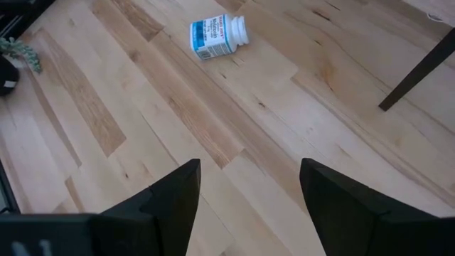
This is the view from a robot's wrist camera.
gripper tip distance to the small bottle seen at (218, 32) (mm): 272
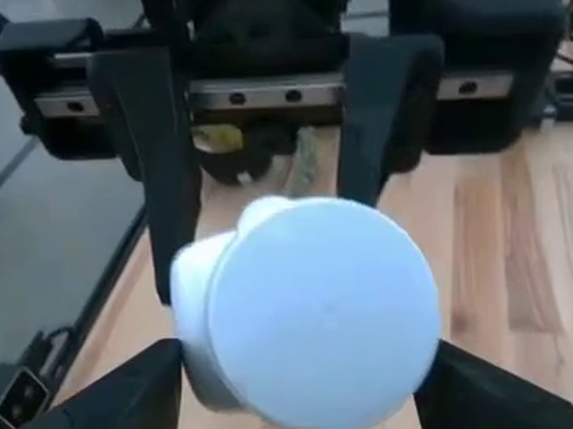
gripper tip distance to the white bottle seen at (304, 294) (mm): 27
